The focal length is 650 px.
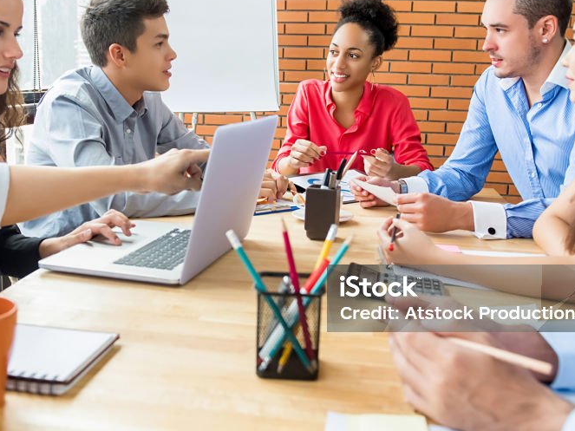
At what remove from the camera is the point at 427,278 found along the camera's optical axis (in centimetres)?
121

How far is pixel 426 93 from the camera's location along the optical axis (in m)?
4.49

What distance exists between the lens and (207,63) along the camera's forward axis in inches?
146

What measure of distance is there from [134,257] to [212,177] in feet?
0.92

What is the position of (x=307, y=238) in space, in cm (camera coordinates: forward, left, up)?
(156, -5, -5)

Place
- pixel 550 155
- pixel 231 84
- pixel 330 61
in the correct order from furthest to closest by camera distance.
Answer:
pixel 231 84 → pixel 330 61 → pixel 550 155

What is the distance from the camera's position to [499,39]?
2.50m

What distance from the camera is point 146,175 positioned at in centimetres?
125

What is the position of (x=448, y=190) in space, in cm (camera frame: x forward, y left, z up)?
(239, -58, 9)

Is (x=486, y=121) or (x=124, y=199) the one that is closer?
(x=124, y=199)

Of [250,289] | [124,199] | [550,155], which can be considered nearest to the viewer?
[250,289]

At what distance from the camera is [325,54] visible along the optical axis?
449 centimetres

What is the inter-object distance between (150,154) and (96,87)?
1.10 feet

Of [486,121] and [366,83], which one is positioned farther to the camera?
[366,83]

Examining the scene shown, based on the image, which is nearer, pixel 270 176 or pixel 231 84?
pixel 270 176

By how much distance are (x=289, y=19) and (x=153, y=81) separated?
2.48 meters

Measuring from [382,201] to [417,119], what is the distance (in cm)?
269

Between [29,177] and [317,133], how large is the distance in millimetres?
2269

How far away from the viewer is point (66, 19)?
3317 millimetres

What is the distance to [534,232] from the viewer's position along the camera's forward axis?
1.65 metres

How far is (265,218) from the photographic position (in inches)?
69.3

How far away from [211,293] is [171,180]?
0.27 m

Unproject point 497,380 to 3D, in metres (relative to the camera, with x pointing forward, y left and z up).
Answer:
(0.72, -0.23, -0.18)
